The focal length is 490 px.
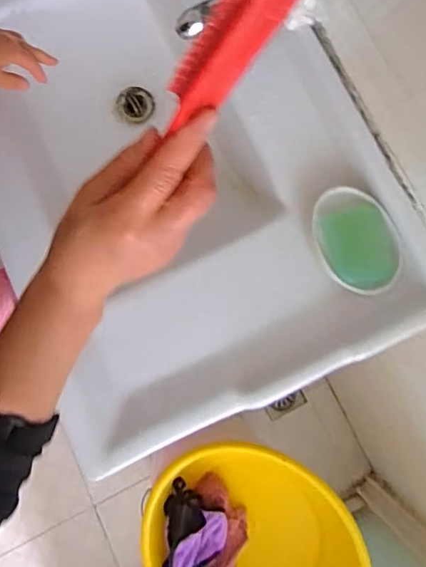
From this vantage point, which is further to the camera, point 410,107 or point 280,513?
point 280,513

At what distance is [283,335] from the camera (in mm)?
624

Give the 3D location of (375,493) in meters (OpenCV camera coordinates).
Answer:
(0.358, 0.449, 1.369)

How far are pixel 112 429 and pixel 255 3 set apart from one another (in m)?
0.490

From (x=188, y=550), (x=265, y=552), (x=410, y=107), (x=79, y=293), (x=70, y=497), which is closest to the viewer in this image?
(x=79, y=293)

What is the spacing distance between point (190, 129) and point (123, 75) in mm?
507

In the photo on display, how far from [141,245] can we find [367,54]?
0.381 m

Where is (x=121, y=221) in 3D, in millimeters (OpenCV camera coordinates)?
(-54, -38, 283)

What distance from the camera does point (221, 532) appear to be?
3.241 ft

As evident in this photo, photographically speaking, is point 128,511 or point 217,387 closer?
point 217,387

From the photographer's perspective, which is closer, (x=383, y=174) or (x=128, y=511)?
(x=383, y=174)

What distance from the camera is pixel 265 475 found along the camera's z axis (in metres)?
1.136

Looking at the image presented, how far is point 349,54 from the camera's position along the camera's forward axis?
54.3cm

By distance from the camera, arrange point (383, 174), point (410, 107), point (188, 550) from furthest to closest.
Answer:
point (188, 550), point (383, 174), point (410, 107)

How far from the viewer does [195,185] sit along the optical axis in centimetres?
28.9

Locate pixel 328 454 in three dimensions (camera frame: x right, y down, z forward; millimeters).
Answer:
(277, 400, 1464)

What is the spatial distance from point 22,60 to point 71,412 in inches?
16.01

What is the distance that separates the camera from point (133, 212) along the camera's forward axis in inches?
11.04

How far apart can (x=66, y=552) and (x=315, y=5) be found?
1298 mm

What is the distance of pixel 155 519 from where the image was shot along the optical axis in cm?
101.0

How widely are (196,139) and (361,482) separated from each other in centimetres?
132.0

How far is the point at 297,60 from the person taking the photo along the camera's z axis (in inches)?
22.71

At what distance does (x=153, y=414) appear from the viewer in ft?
1.956
